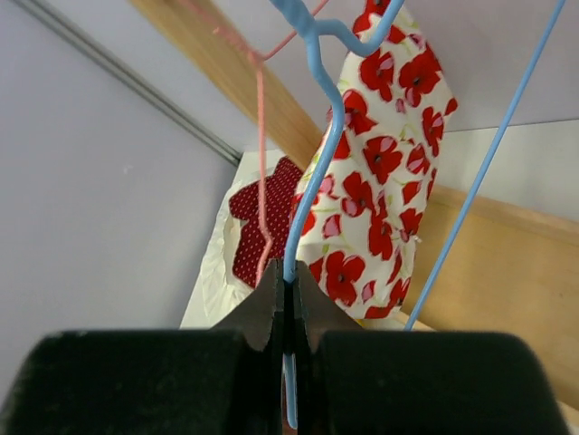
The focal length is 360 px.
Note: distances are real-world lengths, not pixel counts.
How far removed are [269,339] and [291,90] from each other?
70.4 centimetres

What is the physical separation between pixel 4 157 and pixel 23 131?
59 mm

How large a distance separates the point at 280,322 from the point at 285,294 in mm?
21

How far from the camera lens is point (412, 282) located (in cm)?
61.9

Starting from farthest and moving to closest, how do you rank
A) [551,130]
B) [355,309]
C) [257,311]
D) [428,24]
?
[551,130], [428,24], [355,309], [257,311]

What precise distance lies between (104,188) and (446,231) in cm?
72.9

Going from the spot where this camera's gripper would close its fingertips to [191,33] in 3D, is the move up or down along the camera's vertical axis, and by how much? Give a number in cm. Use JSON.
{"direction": "up", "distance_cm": 17.1}

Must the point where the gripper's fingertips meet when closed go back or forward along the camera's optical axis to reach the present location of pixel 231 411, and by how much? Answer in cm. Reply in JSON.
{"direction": "back", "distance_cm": 11.4}

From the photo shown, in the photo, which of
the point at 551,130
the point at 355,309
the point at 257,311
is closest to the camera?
the point at 257,311

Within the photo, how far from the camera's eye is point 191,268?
1004 mm

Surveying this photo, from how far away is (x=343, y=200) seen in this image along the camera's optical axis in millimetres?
359

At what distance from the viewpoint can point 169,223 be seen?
943 millimetres

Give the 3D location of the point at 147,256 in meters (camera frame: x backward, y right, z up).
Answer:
(-0.898, -0.370, -0.090)

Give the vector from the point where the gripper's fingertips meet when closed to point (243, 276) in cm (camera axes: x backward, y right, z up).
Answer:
(-54.0, -9.4, -8.8)

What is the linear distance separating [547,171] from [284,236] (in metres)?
0.444

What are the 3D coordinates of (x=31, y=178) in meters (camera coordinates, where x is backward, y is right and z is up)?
(-0.692, -0.518, 0.084)

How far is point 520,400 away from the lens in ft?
0.098

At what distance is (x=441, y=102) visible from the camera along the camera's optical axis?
458 millimetres

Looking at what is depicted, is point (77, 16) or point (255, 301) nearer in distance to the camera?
point (255, 301)

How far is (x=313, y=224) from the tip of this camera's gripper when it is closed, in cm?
20.0

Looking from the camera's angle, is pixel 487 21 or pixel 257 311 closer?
pixel 257 311

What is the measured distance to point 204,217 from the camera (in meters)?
1.032

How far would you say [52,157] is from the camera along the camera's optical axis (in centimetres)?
71.8

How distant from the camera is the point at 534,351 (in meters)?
0.485

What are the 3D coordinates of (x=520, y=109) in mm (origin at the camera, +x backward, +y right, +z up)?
(-582, 378, 186)

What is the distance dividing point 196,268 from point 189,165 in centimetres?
29.3

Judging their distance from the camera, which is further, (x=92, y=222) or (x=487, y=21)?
(x=92, y=222)
